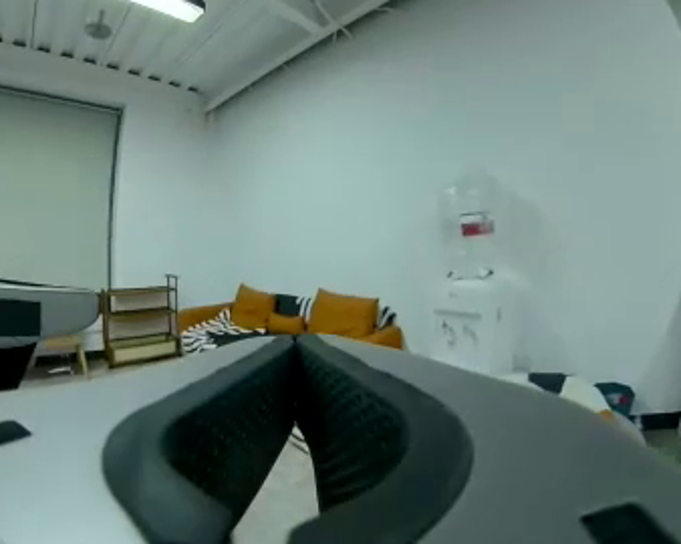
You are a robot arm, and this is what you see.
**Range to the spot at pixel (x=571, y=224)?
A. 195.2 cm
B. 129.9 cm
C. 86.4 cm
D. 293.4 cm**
B

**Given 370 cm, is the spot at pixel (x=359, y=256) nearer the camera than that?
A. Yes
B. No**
A

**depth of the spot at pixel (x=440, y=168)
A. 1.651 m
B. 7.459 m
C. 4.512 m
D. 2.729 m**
A

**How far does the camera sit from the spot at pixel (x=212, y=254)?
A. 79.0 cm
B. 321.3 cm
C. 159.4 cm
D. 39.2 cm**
B

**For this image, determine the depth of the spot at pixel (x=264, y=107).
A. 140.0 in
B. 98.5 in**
B

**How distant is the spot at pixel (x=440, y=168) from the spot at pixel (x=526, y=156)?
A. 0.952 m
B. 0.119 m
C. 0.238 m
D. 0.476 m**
D

